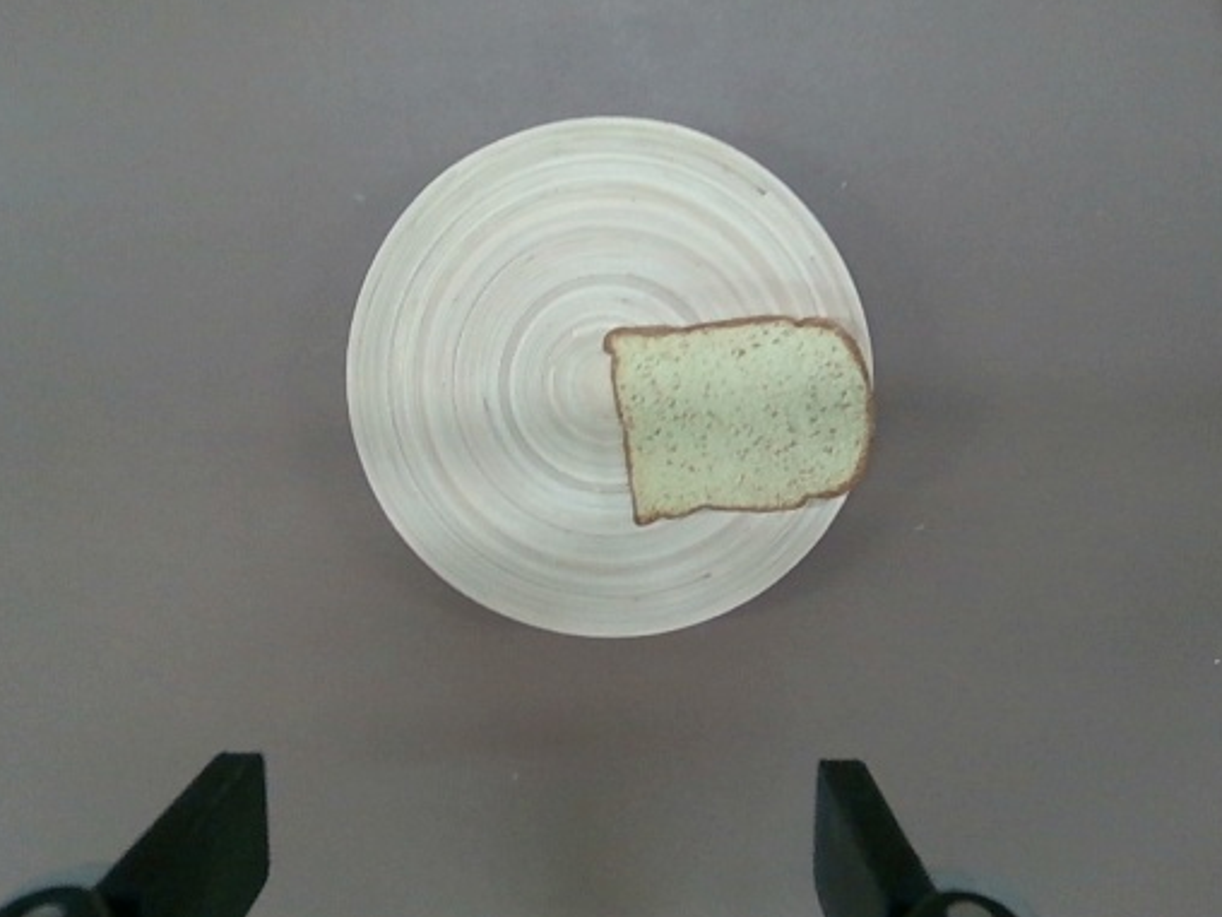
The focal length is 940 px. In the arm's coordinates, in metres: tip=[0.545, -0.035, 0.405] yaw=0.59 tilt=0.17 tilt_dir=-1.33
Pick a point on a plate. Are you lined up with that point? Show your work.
Plate: pixel (501, 391)
Going straight down, the gripper lands at: (624, 366)
Error right in the image: about -0.074 m
Error up in the image: about -0.018 m
Image right, in the arm's axes = (cos(yaw), sin(yaw)) = (cos(0.59), sin(0.59)) = (0.831, 0.556)
Image up, in the arm's axes = (-sin(yaw), cos(yaw)) = (-0.556, 0.831)
Move = error right * image right + error up * image up = -0.074 * (0.831, 0.556) + (-0.018) * (-0.556, 0.831) = (-0.051, -0.056) m
New position = tip + move = (0.545, -0.035) + (-0.051, -0.056) = (0.494, -0.091) m
Distance to move = sqrt((-0.051)^2 + (-0.056)^2) = 0.076 m
Lined up (within 0.02 m)? 0.076 >= 0.02, so no
